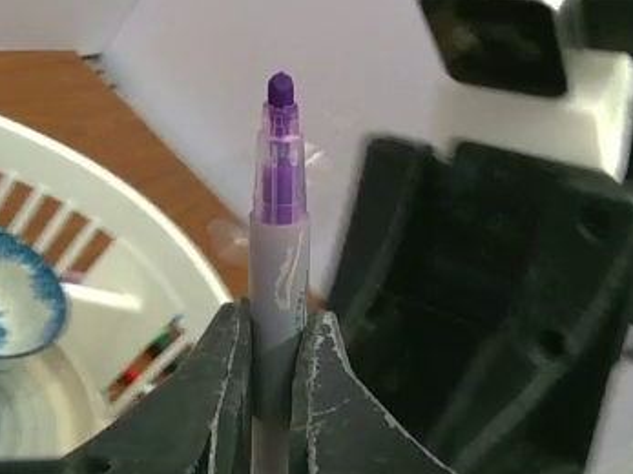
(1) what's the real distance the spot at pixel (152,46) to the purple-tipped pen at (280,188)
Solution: about 959mm
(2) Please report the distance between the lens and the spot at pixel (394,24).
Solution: about 866mm
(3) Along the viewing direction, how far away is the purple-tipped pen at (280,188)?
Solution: about 111mm
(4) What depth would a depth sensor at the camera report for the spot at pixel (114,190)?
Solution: about 505mm
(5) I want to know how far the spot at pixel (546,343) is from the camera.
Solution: about 178mm
